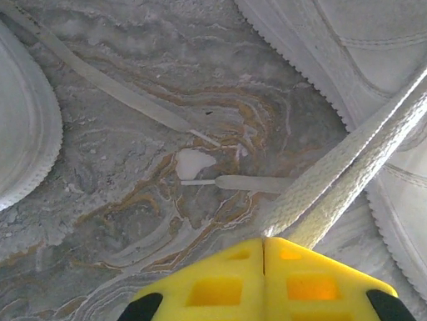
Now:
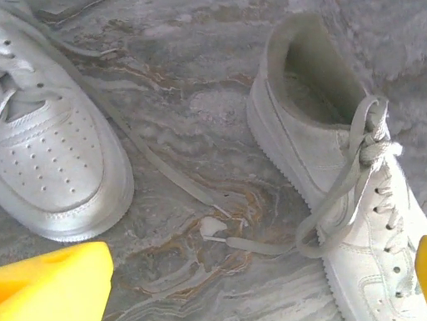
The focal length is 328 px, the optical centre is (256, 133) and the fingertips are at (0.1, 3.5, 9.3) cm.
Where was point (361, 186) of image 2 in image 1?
out of view
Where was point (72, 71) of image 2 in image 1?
out of view
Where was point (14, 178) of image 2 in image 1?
out of view
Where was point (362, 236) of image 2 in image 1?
out of view
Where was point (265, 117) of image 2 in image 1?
out of view
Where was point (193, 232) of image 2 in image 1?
[166, 174]
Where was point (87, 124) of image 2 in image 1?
out of view
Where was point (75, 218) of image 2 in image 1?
out of view
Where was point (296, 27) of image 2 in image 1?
out of view
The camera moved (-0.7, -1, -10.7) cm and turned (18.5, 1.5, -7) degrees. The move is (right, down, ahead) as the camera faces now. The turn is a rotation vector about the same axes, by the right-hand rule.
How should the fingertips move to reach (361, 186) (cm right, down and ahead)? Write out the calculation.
In image 1: out of view, so can't triangulate
Depth ≈ 19.8 cm
Right of the camera = (x - centre x) × depth / focal length = (361 - 256) × 19.8 / 328 = 6.3 cm
Down from the camera = (y - centre y) × depth / focal length = (186 - 133) × 19.8 / 328 = 3.2 cm
Offset = (right, down, depth) - fingertips = (6.3, 3.2, 19.8) - (0.1, 3.5, 9.3) = (6.2, -0.3, 10.5) cm
If I closed now, would that point be between the fingertips? no
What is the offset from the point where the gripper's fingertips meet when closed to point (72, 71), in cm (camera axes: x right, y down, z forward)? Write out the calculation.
In image 1: out of view, so can't triangulate
Depth ≈ 27.7 cm
Right of the camera ≈ -15.7 cm
Down from the camera ≈ -5.3 cm
Offset = (right, down, depth) - fingertips = (-15.7, -5.3, 27.7) - (0.1, 3.5, 9.3) = (-15.8, -8.8, 18.4) cm
If I closed now, would that point be between the fingertips? no
